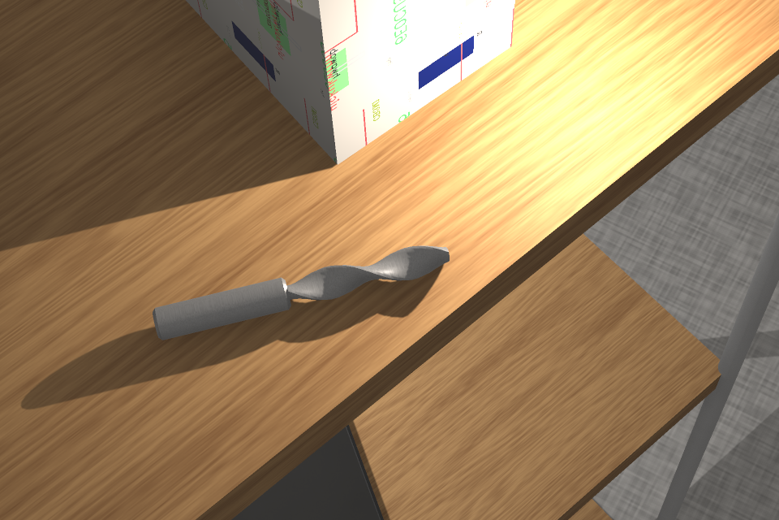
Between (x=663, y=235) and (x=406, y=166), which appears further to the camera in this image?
(x=663, y=235)

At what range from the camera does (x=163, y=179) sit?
42.7cm

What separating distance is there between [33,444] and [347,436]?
33.5cm

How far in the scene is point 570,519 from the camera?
3.363 ft

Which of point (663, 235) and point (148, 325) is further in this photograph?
point (663, 235)

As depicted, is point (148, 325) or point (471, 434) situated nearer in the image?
point (148, 325)

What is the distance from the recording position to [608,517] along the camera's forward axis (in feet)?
3.362

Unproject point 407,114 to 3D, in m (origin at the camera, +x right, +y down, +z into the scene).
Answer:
(0.005, -0.042, 0.433)

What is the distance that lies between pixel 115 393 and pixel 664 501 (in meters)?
0.578

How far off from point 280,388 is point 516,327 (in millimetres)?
366

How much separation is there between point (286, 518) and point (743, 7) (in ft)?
1.154

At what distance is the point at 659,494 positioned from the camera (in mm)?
1050

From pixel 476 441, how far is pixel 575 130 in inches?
12.42

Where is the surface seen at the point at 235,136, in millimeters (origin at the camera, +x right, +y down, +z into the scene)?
(-45, -36, 434)

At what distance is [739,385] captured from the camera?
1087 millimetres

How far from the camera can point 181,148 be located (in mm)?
432

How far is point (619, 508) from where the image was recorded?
41.18 inches

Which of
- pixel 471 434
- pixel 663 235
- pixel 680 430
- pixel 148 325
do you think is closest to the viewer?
pixel 148 325

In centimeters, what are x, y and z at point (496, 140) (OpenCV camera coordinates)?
(3.1, -3.4, 43.0)

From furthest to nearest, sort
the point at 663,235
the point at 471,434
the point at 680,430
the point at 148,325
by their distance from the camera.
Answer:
the point at 663,235 > the point at 680,430 > the point at 471,434 > the point at 148,325

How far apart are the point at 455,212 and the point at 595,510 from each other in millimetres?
648

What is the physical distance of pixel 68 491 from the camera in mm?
383

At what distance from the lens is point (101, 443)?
389mm
